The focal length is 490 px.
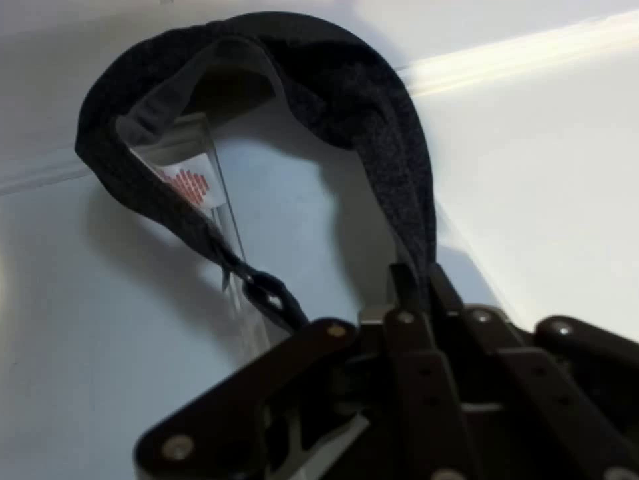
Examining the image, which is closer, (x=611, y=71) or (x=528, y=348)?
(x=528, y=348)

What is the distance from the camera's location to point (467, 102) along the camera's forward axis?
314 millimetres

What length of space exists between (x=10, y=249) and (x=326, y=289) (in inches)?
6.75

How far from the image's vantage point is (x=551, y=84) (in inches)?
12.59

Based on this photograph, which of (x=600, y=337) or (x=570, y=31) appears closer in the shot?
(x=600, y=337)

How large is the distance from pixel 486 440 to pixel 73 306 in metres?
0.211

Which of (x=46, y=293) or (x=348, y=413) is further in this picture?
(x=46, y=293)

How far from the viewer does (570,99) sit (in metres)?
0.308

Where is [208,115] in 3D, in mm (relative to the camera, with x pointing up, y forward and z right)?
(77, 303, -69)

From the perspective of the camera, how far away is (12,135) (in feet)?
1.013

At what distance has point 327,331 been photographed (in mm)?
118

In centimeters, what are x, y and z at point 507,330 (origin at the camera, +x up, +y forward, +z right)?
(-2.3, 12.1, 4.7)

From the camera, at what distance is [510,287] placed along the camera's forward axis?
0.225m

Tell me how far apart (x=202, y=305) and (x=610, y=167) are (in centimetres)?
23.0

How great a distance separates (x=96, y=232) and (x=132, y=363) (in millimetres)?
85

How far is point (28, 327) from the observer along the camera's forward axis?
0.232m

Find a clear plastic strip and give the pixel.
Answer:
(233, 240)

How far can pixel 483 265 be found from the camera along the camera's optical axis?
0.234m
